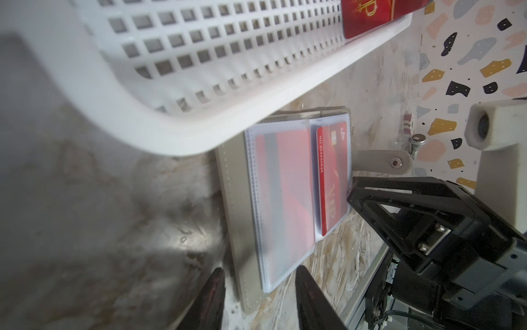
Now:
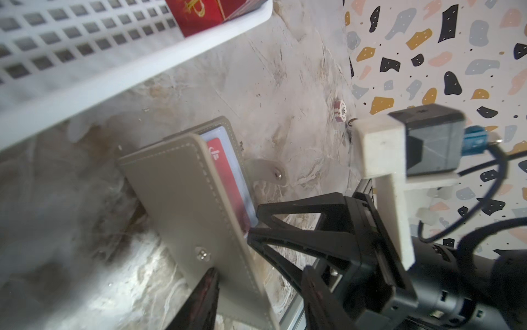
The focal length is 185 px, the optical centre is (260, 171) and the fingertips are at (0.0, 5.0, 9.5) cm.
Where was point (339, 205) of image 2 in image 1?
[437, 184]
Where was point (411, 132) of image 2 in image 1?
out of view
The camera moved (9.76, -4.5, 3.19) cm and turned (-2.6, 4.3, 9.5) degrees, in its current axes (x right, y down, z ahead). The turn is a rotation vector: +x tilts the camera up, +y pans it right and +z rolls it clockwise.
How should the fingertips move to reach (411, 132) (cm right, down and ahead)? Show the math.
Match in image 1: out of view, so can't triangulate
Estimated depth: about 9.1 cm
Right of the camera = (x - centre x) * depth / focal length = (411 - 260) * 9.1 / 185 = 7.4 cm
Down from the camera = (y - centre y) * depth / focal length = (132 - 171) * 9.1 / 185 = -1.9 cm
From the fingertips = (right, down, depth) - fingertips = (7.4, -1.9, 9.1) - (0.0, 5.0, 9.5) = (7.4, -6.9, -0.4) cm
Is that point where the fingertips would close? no
